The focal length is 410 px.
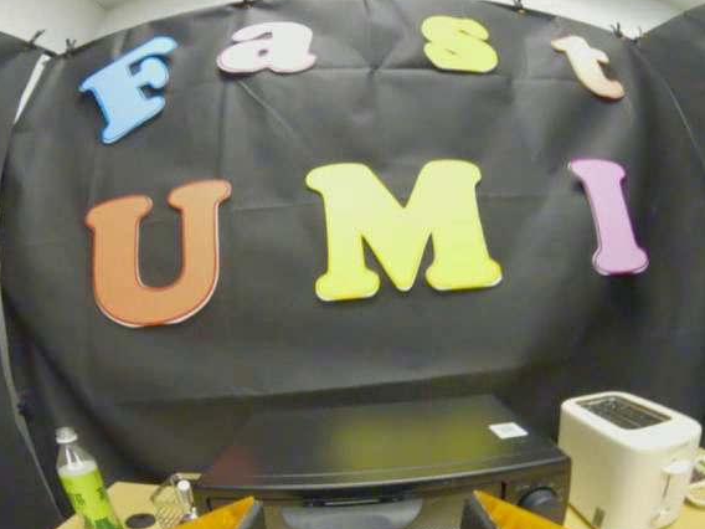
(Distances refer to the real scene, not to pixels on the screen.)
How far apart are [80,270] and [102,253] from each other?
6.5 cm

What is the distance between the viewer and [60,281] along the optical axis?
68.8 cm

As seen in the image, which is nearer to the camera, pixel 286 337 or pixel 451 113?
pixel 286 337

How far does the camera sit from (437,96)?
2.784ft

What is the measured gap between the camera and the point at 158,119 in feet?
2.659

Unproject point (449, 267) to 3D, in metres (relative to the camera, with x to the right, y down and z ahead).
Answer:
(0.175, 0.002, 0.727)

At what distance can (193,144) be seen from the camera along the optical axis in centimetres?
79.4

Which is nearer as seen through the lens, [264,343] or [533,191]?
[264,343]

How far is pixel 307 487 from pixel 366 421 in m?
0.159

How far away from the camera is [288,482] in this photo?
0.877ft

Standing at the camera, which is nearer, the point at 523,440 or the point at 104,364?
the point at 523,440

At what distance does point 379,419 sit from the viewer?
0.416 meters

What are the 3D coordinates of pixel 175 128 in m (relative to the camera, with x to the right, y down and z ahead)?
(-0.383, -0.369, 0.804)

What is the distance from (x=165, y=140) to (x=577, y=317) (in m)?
0.941

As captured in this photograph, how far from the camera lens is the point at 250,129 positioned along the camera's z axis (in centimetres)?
80.5

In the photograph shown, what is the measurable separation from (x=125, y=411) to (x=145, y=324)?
195 mm

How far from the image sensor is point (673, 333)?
706 millimetres

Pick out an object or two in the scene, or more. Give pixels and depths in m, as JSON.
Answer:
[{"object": "black toaster oven", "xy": [384, 473], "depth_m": 0.272}, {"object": "white slot toaster", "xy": [628, 461], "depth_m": 0.300}, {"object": "green-labelled bottle", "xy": [87, 489], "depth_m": 0.354}]
